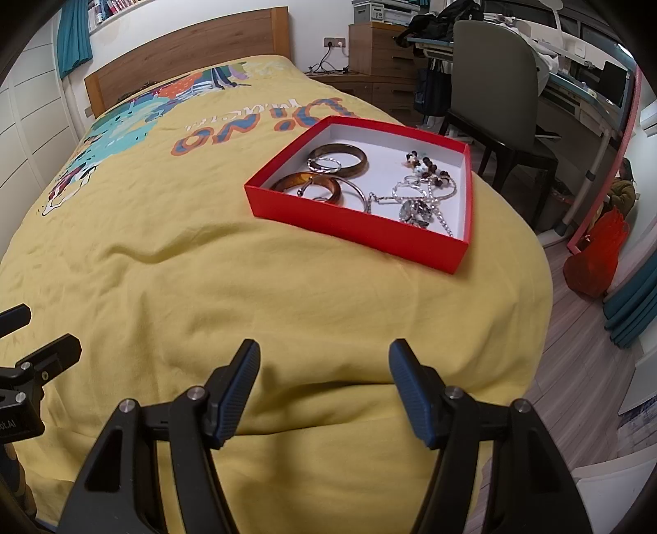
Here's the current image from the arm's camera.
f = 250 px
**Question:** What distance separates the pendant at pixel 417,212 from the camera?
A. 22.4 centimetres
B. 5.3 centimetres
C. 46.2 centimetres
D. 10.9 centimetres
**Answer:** A

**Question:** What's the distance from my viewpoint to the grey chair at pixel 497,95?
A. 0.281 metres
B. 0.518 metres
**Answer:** B

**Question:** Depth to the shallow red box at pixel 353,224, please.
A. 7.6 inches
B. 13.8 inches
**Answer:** A

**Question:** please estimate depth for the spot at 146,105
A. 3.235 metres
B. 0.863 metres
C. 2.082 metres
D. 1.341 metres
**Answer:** B

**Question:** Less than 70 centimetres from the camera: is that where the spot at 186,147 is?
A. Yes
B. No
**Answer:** A

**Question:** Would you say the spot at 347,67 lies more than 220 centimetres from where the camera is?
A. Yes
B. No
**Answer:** B

